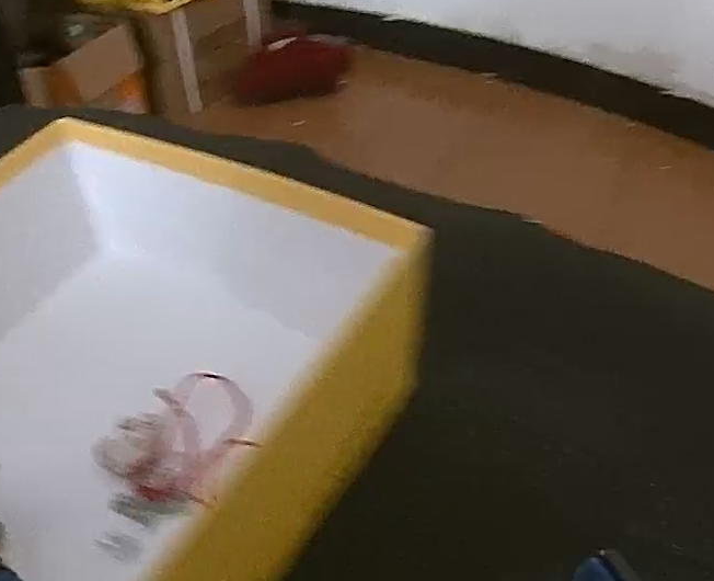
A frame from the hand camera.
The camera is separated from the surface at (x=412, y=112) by 1.467 m.
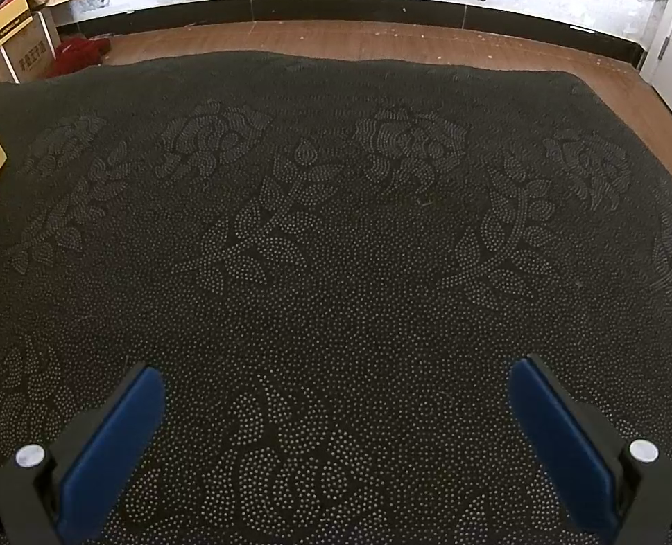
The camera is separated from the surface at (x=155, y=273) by 0.256 m.
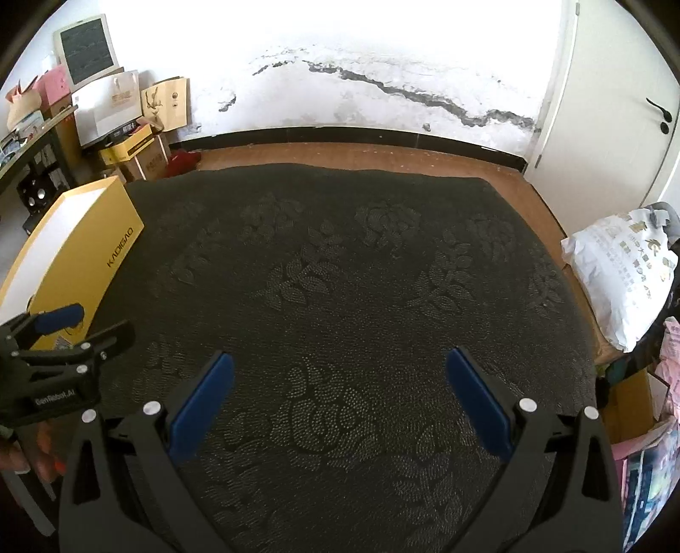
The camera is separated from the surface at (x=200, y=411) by 0.074 m.
